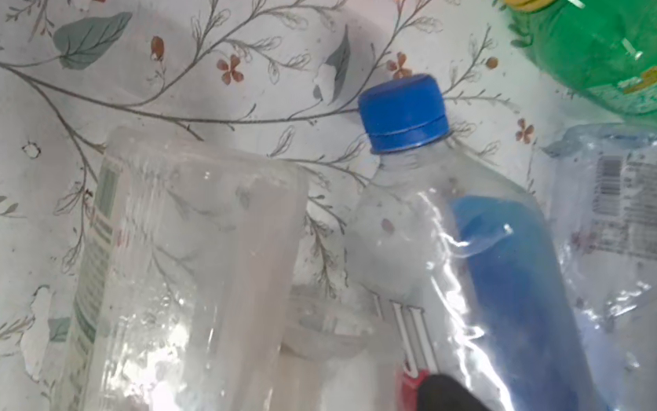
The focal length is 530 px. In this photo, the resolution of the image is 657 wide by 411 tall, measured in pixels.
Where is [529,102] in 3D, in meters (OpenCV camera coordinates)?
(0.098, -0.052, 0.303)

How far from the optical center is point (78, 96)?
178 mm

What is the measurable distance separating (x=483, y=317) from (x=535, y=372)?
2.5 cm

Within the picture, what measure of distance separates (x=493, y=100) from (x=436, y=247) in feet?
0.36

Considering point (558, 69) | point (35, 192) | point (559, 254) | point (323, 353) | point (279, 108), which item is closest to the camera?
point (35, 192)

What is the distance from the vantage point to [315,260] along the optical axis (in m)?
0.24

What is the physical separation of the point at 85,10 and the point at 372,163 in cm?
14.1

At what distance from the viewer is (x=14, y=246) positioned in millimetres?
172

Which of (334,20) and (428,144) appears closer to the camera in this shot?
(428,144)

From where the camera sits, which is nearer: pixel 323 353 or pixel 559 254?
pixel 323 353

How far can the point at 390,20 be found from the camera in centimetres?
25.1

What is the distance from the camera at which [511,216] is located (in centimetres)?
21.5

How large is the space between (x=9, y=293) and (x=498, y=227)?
0.17 m

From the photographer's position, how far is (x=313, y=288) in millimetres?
244

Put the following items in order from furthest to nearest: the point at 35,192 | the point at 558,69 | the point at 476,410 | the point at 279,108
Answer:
the point at 558,69 → the point at 279,108 → the point at 35,192 → the point at 476,410

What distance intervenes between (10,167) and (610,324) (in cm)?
26.2

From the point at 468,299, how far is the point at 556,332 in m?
0.04

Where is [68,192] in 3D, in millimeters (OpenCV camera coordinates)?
(-95, -3, 180)

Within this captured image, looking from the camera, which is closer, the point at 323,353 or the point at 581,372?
the point at 323,353

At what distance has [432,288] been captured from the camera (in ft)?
0.69

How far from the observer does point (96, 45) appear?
179 millimetres

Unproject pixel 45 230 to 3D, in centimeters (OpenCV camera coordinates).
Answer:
(-10.2, 1.0, 17.7)

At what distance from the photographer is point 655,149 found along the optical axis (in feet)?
0.92
